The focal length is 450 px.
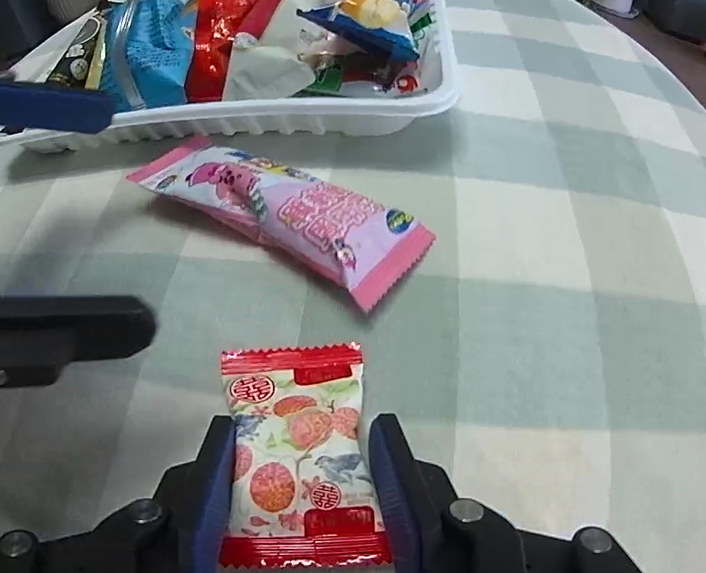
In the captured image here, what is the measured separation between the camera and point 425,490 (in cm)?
8.4

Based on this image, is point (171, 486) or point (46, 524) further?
point (46, 524)

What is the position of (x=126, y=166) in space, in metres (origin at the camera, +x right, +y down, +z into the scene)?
(-0.119, -0.066, 0.211)

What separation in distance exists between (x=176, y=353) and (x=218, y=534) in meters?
0.080

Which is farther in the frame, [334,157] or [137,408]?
[334,157]

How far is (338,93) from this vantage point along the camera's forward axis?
21.0cm

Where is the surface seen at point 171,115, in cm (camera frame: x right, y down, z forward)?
(-8.2, -8.1, 18.3)

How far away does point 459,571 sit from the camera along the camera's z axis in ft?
0.209

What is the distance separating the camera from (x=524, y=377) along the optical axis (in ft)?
0.452

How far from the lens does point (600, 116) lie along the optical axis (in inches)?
8.71

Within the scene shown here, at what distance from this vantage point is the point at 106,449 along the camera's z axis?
0.126 metres

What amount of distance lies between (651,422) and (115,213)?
9.60 inches

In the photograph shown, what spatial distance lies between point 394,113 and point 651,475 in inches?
6.51

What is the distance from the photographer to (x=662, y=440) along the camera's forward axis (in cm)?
12.3

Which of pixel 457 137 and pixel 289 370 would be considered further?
pixel 457 137

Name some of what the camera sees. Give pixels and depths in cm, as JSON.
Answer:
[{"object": "blue crisp bag", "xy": [374, 6], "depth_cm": 18.9}, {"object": "white tray", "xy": [418, 112], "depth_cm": 16.9}, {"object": "checked tablecloth", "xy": [592, 261], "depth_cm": 16.4}, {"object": "small red-and-white sweet packet", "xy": [301, 451], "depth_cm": 11.1}]

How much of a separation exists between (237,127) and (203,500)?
17.6cm

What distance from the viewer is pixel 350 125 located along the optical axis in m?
0.196
